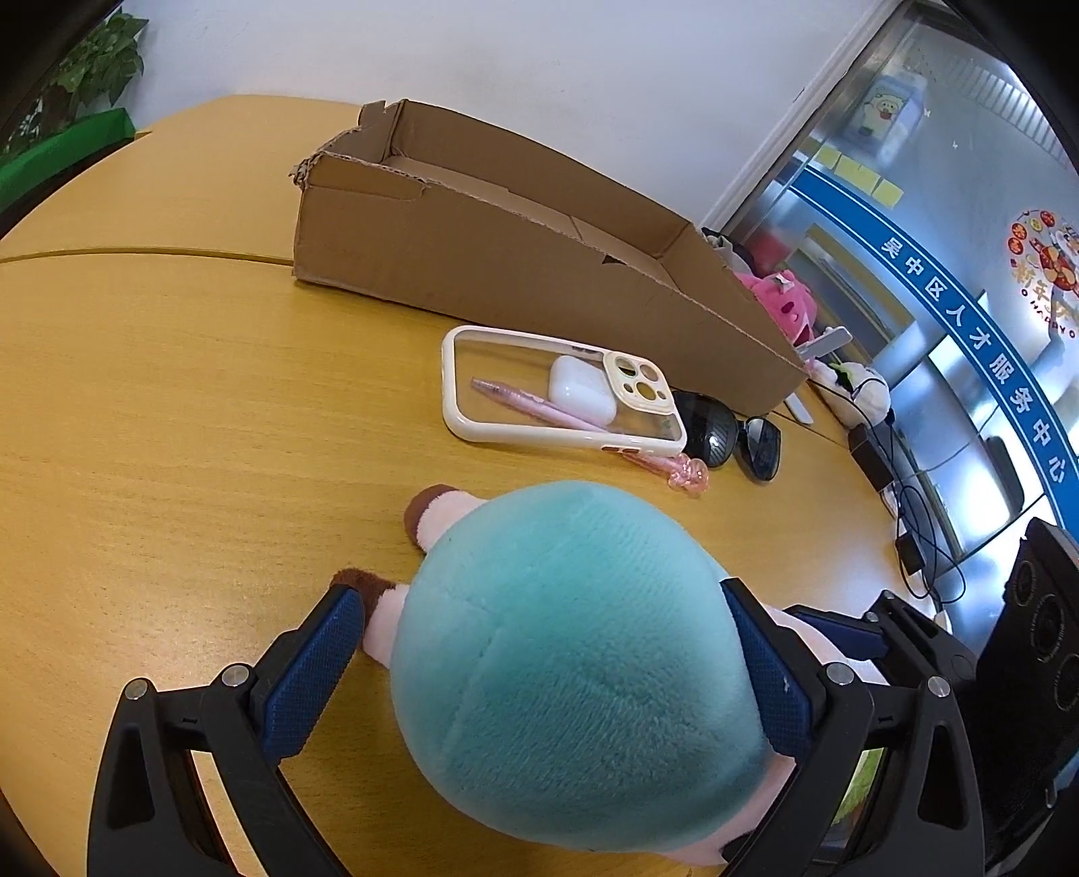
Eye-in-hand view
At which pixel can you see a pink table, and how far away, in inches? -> The camera can't see the pink table from here.
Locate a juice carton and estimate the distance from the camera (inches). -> I don't see a juice carton.
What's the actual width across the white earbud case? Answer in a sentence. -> I'd estimate 1.7 inches.
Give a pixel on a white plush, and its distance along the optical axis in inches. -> x=857, y=392, 22.8 inches
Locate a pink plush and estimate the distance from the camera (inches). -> x=776, y=304, 23.6 inches
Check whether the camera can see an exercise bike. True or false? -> false
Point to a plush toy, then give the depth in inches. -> x=574, y=668, 3.0 inches
